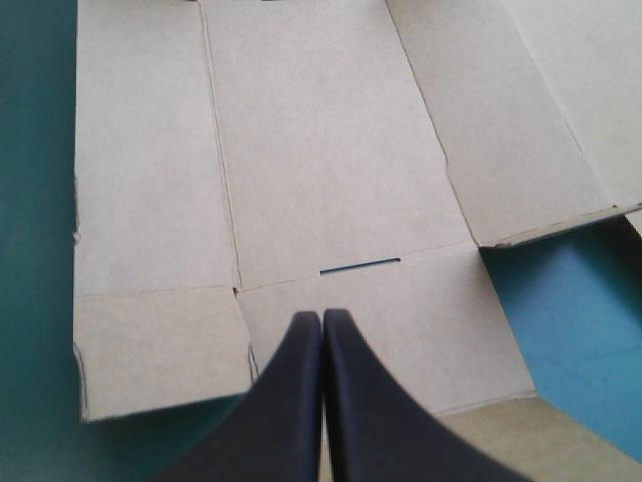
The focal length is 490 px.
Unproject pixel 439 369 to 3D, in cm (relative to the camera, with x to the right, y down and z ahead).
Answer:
(8.1, 10.1, 33.0)

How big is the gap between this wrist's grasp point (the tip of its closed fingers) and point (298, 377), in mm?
35

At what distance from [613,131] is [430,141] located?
0.528ft

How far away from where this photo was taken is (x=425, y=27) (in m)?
0.466

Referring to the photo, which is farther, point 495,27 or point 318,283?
point 495,27

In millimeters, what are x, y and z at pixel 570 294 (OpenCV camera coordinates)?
(183, 57, 362)

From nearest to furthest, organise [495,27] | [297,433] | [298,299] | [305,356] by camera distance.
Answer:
[297,433] → [305,356] → [298,299] → [495,27]

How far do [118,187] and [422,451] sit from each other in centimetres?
32.9

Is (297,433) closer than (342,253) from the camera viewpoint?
Yes

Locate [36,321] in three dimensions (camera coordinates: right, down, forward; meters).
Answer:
(-0.179, 0.068, 0.321)

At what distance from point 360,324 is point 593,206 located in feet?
0.693

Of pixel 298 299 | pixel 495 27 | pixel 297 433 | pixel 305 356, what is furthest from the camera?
pixel 495 27

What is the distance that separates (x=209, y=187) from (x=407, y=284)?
0.164m

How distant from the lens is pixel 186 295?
12.66 inches

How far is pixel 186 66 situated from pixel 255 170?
11.5 centimetres

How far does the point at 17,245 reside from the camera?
0.341 metres

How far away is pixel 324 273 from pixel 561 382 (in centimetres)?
17.2

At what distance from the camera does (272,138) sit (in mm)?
400

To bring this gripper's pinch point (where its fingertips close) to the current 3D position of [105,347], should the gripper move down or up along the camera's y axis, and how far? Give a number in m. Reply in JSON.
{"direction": "down", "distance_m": 0.040}

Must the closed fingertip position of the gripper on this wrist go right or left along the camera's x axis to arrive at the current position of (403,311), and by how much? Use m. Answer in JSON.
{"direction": "right", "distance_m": 0.059}

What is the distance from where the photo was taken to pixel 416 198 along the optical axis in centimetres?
38.7

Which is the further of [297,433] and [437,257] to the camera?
[437,257]

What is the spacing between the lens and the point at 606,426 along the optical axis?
32.1cm

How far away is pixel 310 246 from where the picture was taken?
361 mm

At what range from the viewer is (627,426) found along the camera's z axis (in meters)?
0.323

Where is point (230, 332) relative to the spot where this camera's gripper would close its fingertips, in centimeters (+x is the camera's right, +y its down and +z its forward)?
(-5.4, 3.9, 18.2)

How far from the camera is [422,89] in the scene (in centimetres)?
43.5
